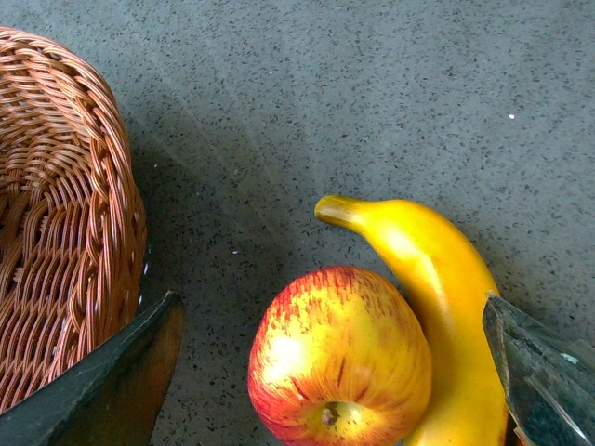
### how should the end effector move to reach the red apple, relative to itself
right: 1 cm, down: 3 cm and forward: 1 cm

### What lateral offset separates the brown basket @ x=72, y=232 from the gripper's fingertips?
left: 14 cm

### Exercise: find the lateral displacement from the fingertips to the banana.
right: 6 cm

### How far into the scene is the brown basket, counting from the camera?
22 cm

